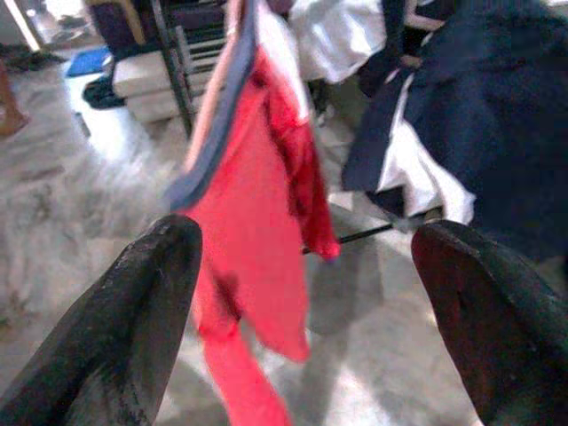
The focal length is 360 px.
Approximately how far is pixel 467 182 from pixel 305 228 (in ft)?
0.846

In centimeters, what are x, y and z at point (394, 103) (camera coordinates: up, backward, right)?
(10.8, -36.3, 10.9)

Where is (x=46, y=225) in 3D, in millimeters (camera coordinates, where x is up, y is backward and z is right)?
(-52, -1178, -796)

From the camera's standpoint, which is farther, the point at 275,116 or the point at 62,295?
the point at 62,295

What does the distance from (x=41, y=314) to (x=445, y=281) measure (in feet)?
3.682

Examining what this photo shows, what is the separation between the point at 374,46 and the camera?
1.333 ft

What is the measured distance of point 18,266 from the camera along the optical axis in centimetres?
106.3

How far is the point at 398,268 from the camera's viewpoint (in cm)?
96.0

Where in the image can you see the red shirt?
[258,213]

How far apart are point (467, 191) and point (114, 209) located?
44.35 inches

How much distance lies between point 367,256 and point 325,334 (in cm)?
26.0

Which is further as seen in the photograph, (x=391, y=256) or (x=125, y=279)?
(x=391, y=256)

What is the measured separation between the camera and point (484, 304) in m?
0.069

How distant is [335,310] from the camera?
891 mm

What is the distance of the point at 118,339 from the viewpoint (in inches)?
2.20

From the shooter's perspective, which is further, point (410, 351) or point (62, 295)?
point (62, 295)

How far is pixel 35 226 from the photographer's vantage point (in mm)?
1179

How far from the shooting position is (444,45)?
1.104 ft
